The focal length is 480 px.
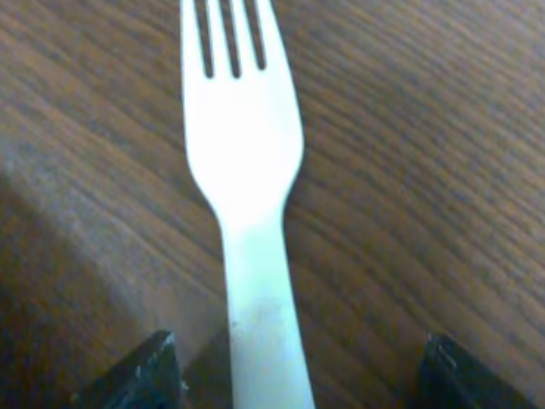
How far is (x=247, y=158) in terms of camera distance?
0.362 feet

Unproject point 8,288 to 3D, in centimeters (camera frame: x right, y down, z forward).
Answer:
(-6.0, 1.9, 11.2)

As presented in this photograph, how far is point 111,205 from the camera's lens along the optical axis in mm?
114

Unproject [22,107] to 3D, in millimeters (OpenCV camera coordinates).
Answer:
(-62, -25, 122)

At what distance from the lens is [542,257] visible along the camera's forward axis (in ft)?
0.34

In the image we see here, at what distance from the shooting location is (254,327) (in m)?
0.10

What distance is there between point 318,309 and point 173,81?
65 millimetres

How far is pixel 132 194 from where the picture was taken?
11.5cm

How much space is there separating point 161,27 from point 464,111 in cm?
7.9

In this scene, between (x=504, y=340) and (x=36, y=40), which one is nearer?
(x=504, y=340)

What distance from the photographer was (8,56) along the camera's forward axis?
4.96 inches

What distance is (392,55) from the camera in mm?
116

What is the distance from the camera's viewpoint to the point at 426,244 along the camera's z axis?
10.6 centimetres

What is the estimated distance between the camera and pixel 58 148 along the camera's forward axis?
119 mm

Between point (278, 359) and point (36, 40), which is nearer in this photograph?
point (278, 359)

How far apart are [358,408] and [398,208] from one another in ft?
0.14

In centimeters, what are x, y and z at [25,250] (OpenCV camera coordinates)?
(-5.7, 1.0, 11.4)

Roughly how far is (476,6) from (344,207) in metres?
0.06

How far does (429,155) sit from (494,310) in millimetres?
37

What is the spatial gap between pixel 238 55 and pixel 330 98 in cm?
2.5
